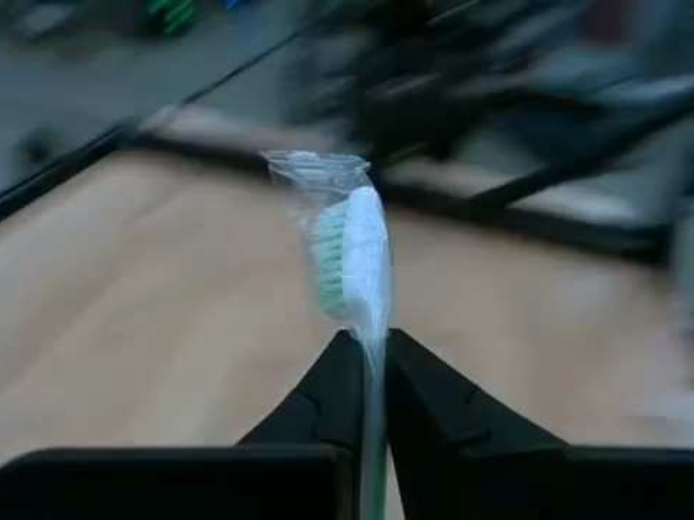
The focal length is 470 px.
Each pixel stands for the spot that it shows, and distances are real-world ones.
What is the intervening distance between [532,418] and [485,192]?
312 millimetres

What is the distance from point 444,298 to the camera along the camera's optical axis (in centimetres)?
48.2

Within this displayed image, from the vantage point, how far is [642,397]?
41.1cm

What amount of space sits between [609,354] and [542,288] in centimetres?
9.9

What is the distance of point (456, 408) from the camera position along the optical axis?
0.225 ft

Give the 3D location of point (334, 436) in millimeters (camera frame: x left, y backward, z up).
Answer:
(2, -59, -23)

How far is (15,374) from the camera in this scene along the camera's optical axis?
32.9cm

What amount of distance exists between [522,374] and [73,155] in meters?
0.583

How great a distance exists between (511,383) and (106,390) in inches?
12.69

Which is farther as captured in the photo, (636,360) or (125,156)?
(125,156)

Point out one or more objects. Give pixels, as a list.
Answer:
- green-white toothbrush (350,247)

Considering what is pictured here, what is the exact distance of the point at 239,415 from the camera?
0.333 metres

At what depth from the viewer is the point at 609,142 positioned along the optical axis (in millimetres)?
529

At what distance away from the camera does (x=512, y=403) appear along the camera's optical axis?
38.3 centimetres

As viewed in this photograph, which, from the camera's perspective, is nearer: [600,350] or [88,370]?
[88,370]

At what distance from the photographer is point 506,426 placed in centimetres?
6.3

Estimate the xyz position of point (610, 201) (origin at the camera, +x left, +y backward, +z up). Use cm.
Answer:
(-38.2, -69.5, 8.5)
